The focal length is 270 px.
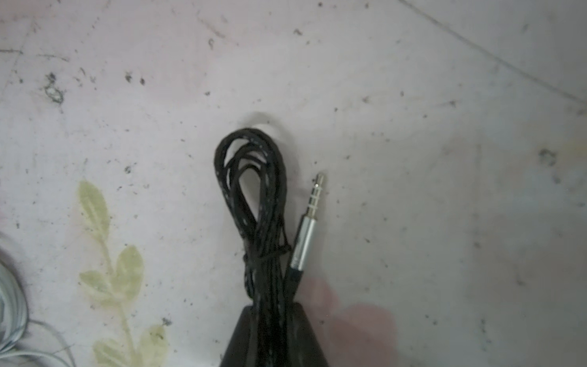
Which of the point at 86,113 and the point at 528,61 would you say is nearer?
the point at 528,61

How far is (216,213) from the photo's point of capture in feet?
0.330

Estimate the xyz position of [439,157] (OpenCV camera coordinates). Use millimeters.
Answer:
(45, -8, 87)

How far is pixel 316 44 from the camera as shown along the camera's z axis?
87 mm

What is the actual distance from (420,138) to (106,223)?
4.97 inches

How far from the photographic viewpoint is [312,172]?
9.3cm

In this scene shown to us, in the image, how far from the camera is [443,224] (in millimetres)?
90

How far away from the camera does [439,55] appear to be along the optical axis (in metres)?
0.083

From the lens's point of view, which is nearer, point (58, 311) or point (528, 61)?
point (528, 61)

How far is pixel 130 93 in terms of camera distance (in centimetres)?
9.9

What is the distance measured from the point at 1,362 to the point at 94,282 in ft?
0.253

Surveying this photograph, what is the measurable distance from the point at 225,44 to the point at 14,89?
104mm

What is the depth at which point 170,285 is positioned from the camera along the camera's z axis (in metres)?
0.108

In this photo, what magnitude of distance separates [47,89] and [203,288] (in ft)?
0.345

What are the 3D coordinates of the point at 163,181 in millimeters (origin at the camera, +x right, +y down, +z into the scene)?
(-52, -1, 102)

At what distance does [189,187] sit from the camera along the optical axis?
101 millimetres

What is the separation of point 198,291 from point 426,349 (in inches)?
3.29

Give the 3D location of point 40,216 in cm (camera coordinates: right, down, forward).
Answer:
(-11.8, 1.4, 11.4)

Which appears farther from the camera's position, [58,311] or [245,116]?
[58,311]

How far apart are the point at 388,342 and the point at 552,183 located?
6.7 centimetres

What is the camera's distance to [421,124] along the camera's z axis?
87 mm
